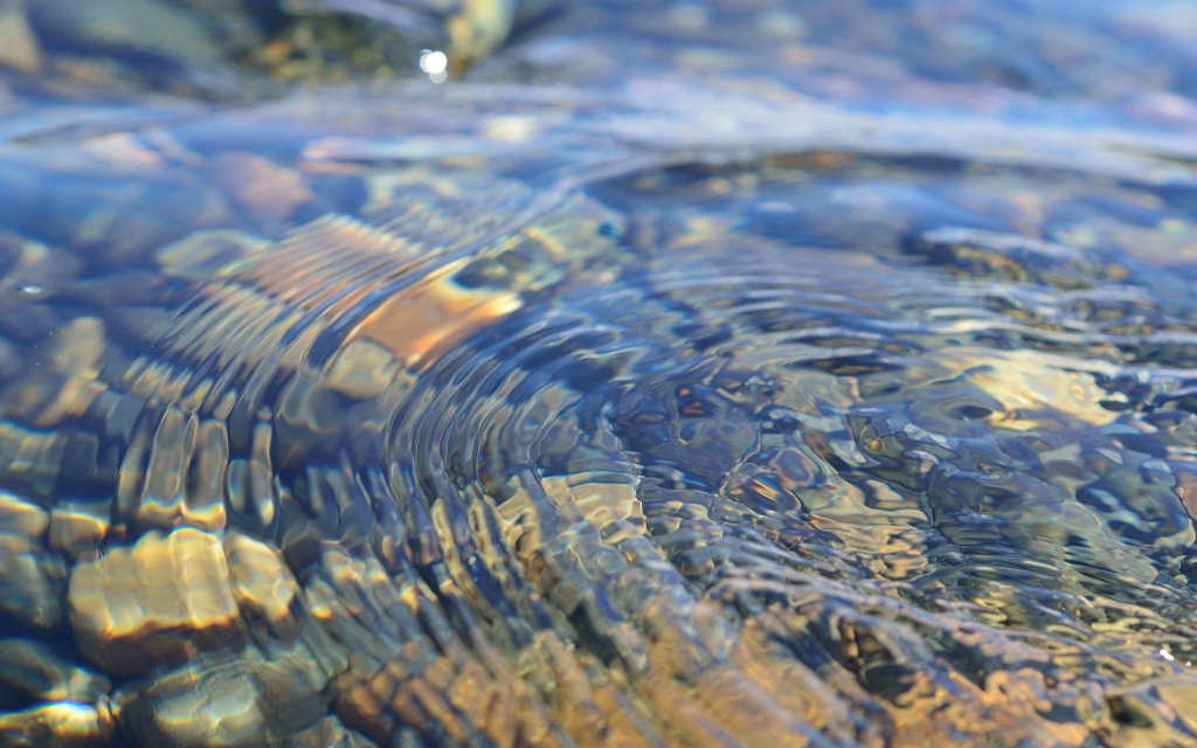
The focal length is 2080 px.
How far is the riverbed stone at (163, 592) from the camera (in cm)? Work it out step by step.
Endpoints: (69, 620), (229, 571)
Actual size ≈ 5.3 cm
Size in the image = √((229 - 69)² + (620 - 571)²) = 167 px
Distance = focal length × actual size / size in the image = 2080 × 5.3 / 167 = 66.0 cm
